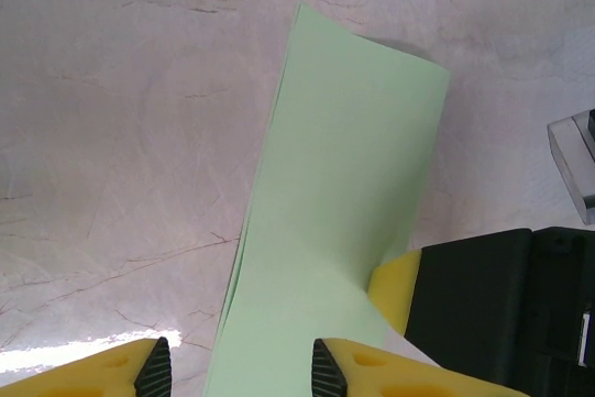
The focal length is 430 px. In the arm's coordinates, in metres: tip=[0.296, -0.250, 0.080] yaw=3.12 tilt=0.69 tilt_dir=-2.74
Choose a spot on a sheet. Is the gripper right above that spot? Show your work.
Sheet: pixel (332, 218)
Going straight down, the gripper lands at: (126, 276)
Gap right in the image: about 0.096 m
Gap up in the image: about 0.006 m
Image right, in the arm's axes = (cos(yaw), sin(yaw)) = (cos(3.12), sin(3.12)) = (-1.000, 0.022)
Image up, in the arm's axes = (-sin(yaw), cos(yaw)) = (-0.022, -1.000)
Move = gap right * image right + gap up * image up = 0.096 * (-1.000, 0.022) + 0.006 * (-0.022, -1.000) = (-0.096, -0.004) m
New position = tip + move = (0.296, -0.250) + (-0.096, -0.004) = (0.200, -0.254) m
Distance to move = sqrt((-0.096)^2 + (-0.004)^2) = 0.096 m
Lined up (within 0.02 m)? 0.096 >= 0.02, so no
